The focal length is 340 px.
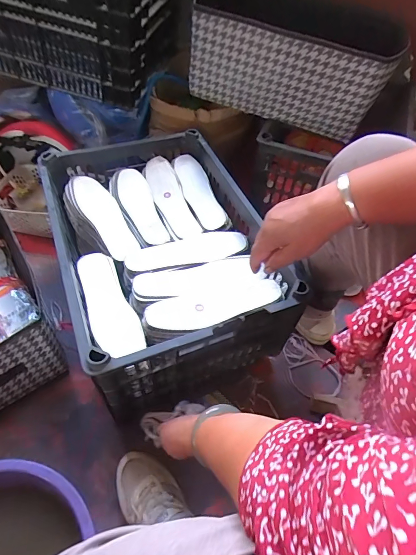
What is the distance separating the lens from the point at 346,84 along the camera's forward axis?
27.27 inches

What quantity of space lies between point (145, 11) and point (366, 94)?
51.7 cm

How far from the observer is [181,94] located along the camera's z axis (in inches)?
41.95

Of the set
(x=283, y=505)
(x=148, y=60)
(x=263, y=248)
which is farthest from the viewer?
(x=148, y=60)

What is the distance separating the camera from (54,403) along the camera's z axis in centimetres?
66.5

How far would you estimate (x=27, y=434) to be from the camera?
2.045 ft

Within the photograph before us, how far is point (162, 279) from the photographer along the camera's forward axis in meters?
0.588

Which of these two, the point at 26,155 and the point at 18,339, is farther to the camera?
the point at 26,155

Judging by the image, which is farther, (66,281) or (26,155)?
(26,155)

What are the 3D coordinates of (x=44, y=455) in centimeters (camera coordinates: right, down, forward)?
(-29.5, 32.1, 60.5)

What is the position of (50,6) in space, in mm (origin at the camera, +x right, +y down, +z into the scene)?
(-339, -584, 724)

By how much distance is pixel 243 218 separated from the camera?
2.169ft

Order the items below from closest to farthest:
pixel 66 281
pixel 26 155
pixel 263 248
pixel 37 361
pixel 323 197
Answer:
pixel 323 197, pixel 263 248, pixel 66 281, pixel 37 361, pixel 26 155

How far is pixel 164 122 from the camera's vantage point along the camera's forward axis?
91.0 cm

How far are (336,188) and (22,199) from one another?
91.7 centimetres

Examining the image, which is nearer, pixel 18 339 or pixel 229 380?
pixel 18 339

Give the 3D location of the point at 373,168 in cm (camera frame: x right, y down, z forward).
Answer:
(17.4, -11.4, 35.3)

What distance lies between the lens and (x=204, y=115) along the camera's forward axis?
0.842 m

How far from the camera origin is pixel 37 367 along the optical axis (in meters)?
0.633

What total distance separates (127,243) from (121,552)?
0.549 metres

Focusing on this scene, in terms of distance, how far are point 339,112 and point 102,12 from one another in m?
0.545

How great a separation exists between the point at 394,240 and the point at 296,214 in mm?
122

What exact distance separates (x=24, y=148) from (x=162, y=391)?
0.848 m
